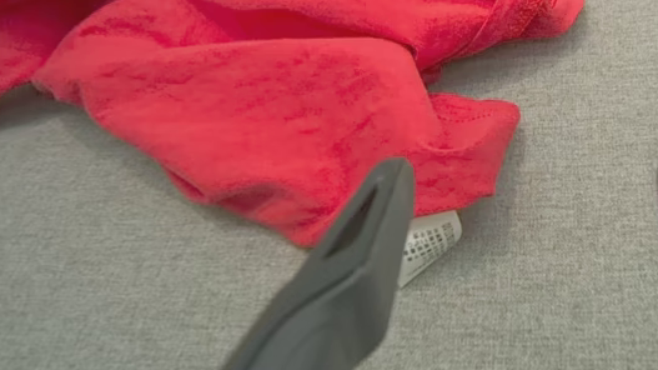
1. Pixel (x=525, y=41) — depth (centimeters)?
The range from the camera to pixel (x=525, y=41) is 26.8 centimeters.
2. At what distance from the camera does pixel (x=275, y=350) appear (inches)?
From the lens, pixel (x=275, y=350) is about 3.0 inches away.
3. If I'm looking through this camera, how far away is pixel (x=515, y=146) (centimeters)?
The depth of pixel (x=515, y=146) is 22.9 centimeters.
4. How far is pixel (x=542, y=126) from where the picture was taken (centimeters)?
Pixel (x=542, y=126) sits 23.1 centimeters from the camera.
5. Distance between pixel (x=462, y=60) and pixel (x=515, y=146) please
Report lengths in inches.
The segment joining pixel (x=462, y=60) and pixel (x=515, y=146) has a length of 2.4 inches.
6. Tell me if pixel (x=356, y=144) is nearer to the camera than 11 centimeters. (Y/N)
N
